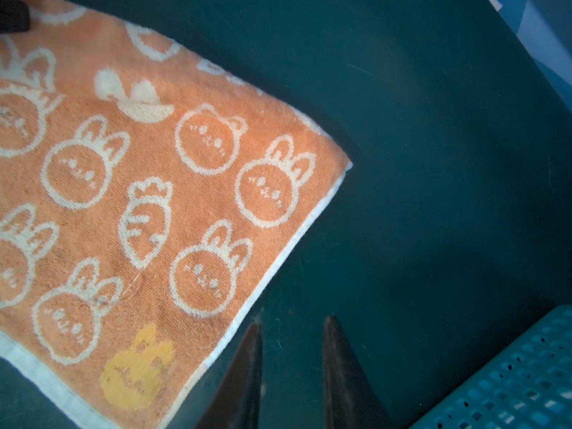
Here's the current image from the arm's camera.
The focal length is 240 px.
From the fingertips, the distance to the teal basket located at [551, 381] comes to 184 mm.
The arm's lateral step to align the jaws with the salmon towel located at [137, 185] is 102 mm to the left.
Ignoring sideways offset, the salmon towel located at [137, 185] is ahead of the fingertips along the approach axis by 98 mm.
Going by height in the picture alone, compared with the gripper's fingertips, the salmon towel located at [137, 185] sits higher.
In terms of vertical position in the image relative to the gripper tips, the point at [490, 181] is further up.
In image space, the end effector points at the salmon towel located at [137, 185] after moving up.
